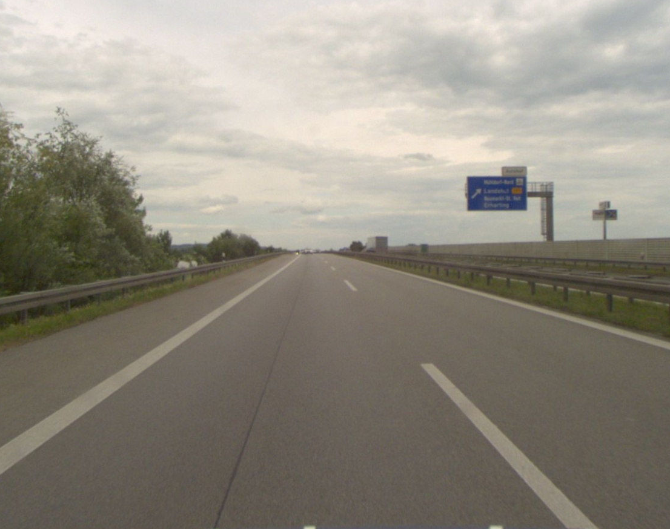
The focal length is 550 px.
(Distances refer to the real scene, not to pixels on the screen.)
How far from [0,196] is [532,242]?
5091 centimetres

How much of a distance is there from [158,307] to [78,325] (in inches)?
152

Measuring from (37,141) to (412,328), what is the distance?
11551 millimetres

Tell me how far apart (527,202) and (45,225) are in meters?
49.5

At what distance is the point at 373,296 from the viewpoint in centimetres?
1744

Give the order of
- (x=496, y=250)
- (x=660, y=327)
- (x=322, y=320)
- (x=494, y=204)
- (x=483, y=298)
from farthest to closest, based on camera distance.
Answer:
(x=496, y=250), (x=494, y=204), (x=483, y=298), (x=322, y=320), (x=660, y=327)

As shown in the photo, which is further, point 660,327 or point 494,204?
point 494,204

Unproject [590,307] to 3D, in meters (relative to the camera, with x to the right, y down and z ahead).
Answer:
(5.96, 1.01, 13.26)

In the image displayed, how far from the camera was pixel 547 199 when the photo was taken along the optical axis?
188 feet

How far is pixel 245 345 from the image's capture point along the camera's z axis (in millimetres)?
9395

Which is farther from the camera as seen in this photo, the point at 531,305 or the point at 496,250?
the point at 496,250

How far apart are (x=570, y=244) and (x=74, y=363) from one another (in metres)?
47.4

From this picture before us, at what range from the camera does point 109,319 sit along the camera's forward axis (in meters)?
13.0

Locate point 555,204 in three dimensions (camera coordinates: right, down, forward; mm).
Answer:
(21980, -6067, 56469)

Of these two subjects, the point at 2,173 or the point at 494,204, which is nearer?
the point at 2,173

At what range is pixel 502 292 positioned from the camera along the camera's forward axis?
17.2 m

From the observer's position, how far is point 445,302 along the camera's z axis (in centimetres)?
1543

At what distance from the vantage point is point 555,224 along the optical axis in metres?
55.9

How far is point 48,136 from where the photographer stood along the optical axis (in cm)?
1759

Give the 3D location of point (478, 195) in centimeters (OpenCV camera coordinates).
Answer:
(1428, -696, 5593)

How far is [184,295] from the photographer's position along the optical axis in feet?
62.9

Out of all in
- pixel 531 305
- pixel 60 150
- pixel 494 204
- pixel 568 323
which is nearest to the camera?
pixel 568 323

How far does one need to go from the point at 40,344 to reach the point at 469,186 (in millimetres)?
50678
